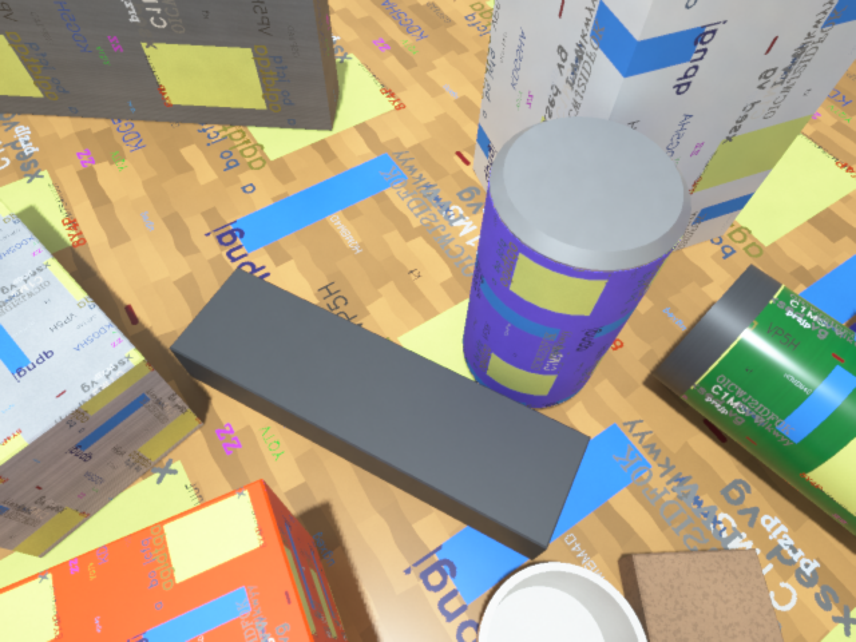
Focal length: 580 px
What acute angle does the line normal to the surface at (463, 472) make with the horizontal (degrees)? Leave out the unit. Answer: 90
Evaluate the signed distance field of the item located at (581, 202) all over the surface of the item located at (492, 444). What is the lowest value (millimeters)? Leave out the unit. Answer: 9
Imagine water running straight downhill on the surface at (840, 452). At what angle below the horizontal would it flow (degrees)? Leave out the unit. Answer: 54
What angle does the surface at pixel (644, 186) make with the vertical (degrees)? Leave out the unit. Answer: 90
